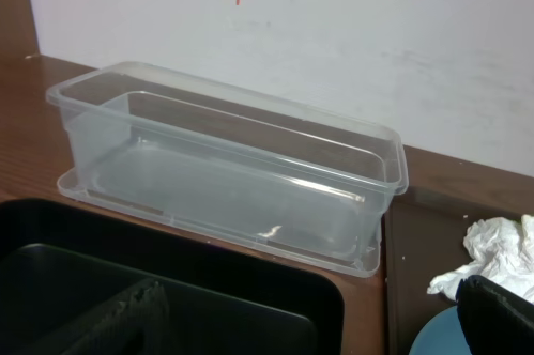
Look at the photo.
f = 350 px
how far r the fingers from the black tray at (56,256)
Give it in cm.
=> 27.7
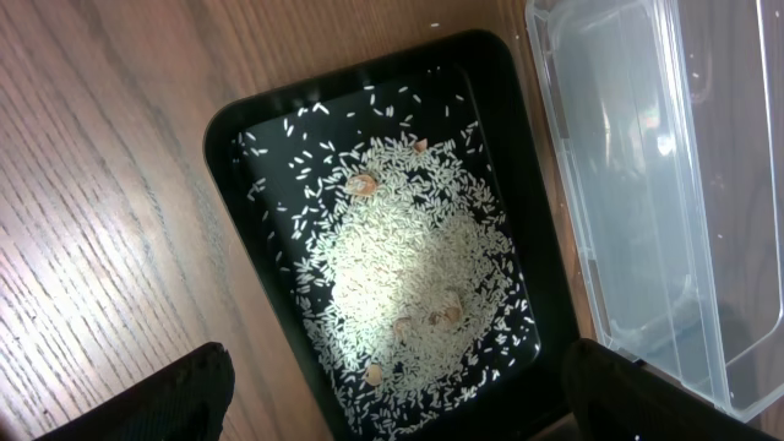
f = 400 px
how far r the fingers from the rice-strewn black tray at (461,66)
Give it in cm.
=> 23.4
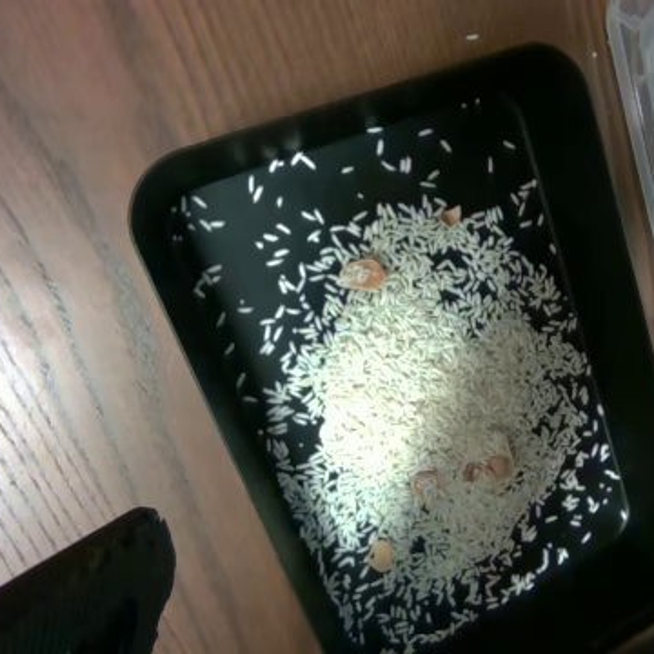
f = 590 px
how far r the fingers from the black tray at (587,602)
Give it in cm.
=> 27.3
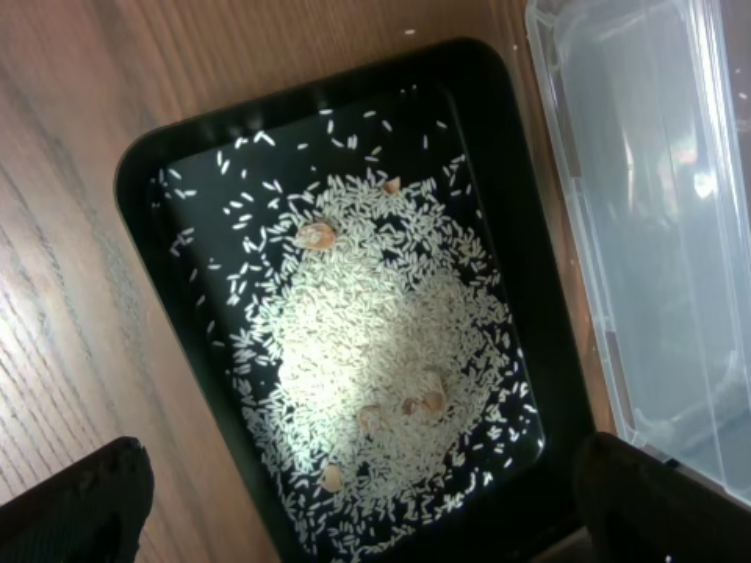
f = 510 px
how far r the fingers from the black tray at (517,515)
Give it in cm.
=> 27.5
